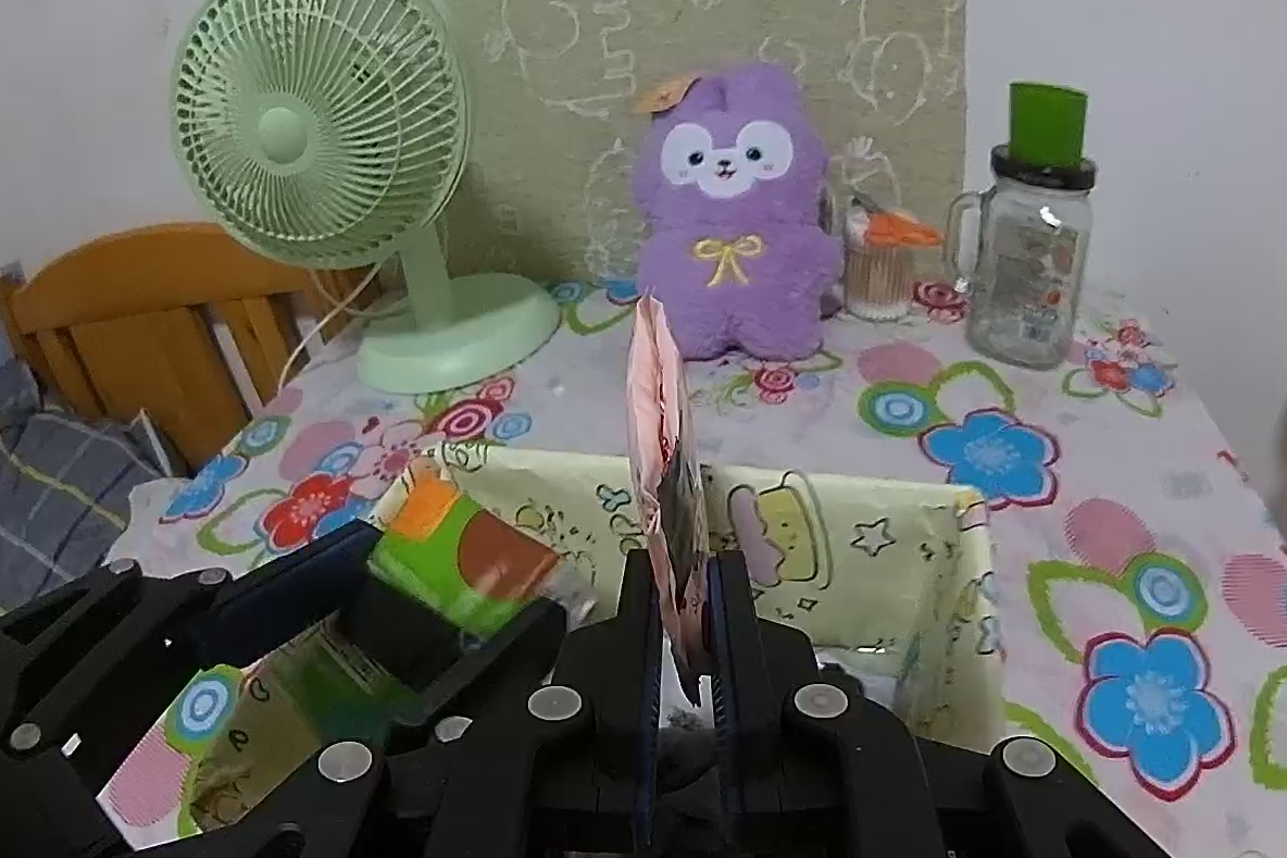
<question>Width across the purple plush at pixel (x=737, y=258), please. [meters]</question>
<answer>I'd estimate 0.117 meters.</answer>
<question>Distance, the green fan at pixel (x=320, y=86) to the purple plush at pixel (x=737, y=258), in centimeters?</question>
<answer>Approximately 27.9 centimeters.</answer>
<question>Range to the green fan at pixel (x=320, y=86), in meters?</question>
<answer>Approximately 0.305 meters.</answer>
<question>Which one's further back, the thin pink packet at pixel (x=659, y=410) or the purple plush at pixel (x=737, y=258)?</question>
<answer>the purple plush</answer>
